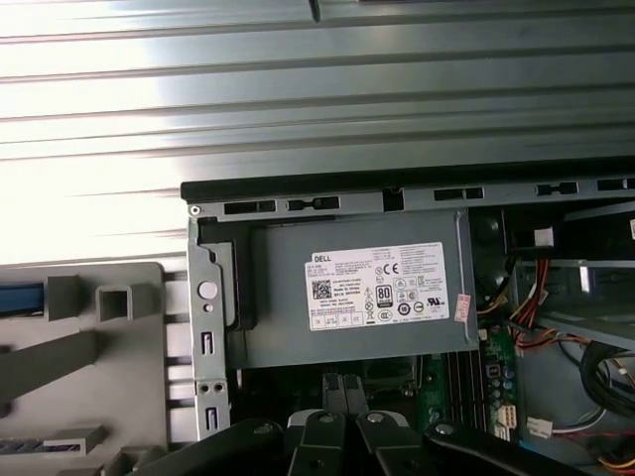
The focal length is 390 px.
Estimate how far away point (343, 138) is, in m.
0.381
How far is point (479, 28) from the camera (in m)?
0.390
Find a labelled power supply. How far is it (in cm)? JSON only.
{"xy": [357, 297], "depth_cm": 21.6}
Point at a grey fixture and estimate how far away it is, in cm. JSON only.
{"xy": [109, 337], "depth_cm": 36.1}
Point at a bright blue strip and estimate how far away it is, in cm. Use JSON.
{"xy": [20, 297], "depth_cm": 30.1}
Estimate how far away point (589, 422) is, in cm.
34.8
